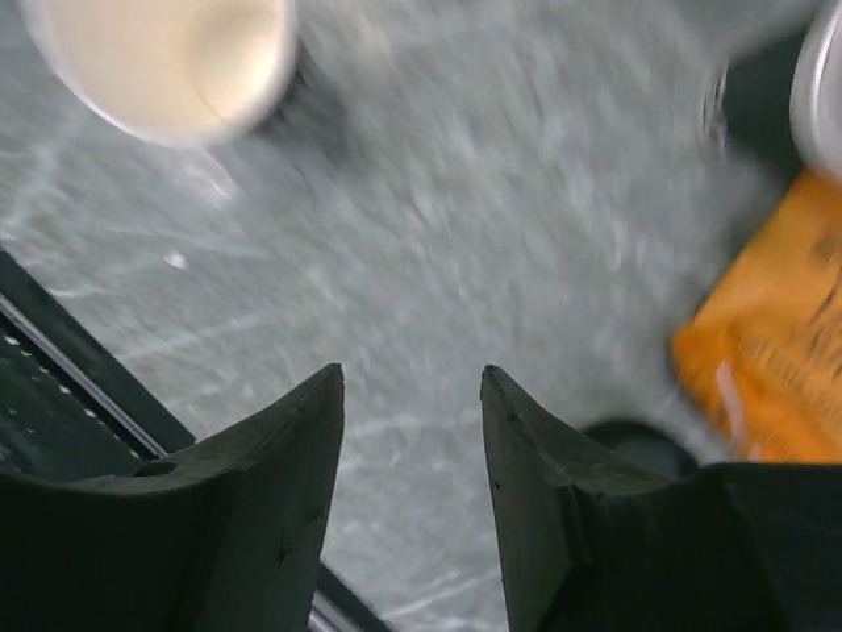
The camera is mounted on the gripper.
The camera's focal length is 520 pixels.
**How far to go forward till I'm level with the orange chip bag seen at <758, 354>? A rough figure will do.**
About 10 centimeters

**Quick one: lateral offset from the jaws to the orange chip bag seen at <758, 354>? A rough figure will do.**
Right by 21 centimeters

